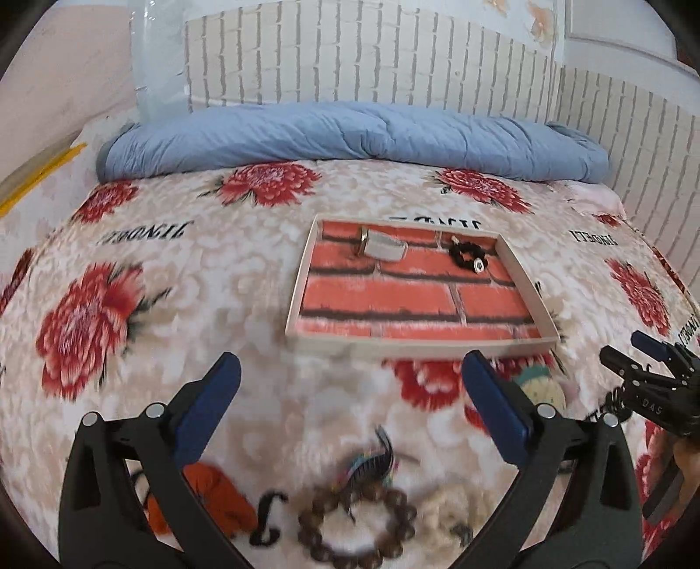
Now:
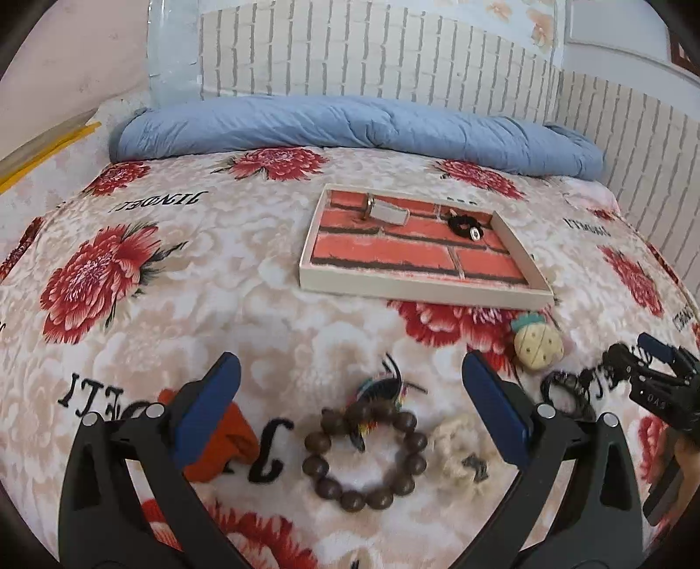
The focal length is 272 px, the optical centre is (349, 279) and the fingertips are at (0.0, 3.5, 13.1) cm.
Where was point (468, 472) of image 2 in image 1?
[454, 541]
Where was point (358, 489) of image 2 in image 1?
[351, 553]
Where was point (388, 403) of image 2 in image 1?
[377, 485]
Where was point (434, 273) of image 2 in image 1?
[433, 322]
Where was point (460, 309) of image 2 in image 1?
[460, 363]
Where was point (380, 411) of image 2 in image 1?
[369, 493]
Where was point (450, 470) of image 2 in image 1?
[437, 540]
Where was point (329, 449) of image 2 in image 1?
[322, 522]
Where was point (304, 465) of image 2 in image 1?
[299, 536]
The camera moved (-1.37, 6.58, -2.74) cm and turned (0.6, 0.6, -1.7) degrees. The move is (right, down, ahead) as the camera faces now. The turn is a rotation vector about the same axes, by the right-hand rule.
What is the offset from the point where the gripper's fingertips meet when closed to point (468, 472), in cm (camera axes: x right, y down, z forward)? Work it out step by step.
Same point in image 1: (454, 541)
Lens distortion: too large to triangulate
Estimated depth ≈ 14.9 cm
Right of the camera ≈ 8.9 cm
Down from the camera ≈ 14.4 cm
Offset = (right, down, depth) − fingertips = (8.9, 14.4, 14.9) − (0.0, 3.5, 13.1) = (8.9, 10.9, 1.8) cm
If I closed now, would that point be between the fingertips? no
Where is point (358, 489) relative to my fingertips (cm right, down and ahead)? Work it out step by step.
Same point in image 1: (351, 553)
Lens distortion: too large to triangulate
Estimated depth ≈ 15.7 cm
Right of the camera ≈ 0.7 cm
Down from the camera ≈ 15.8 cm
Offset = (right, down, depth) − fingertips = (0.7, 15.8, 15.7) − (0.0, 3.5, 13.1) = (0.7, 12.3, 2.6) cm
If I closed now, would that point be between the fingertips? no
